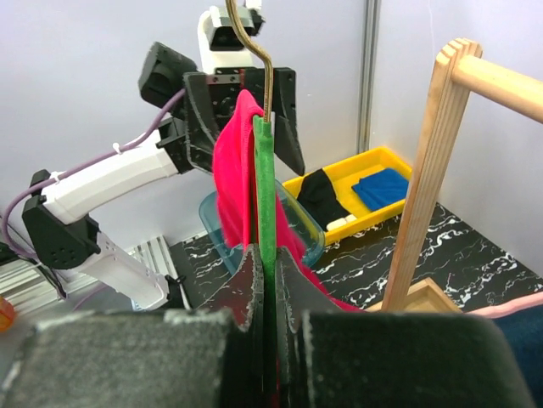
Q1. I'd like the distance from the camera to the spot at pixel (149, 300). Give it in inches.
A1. 25.7 in from the camera.

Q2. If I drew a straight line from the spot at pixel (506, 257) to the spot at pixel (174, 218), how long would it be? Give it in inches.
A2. 34.9 in or so.

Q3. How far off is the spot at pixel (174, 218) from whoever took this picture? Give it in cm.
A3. That's 98.0 cm.

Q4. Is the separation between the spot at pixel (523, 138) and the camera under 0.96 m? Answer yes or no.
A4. Yes

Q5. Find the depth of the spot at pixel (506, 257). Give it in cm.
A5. 80.5 cm.

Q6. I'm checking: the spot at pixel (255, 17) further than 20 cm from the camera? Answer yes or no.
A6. Yes

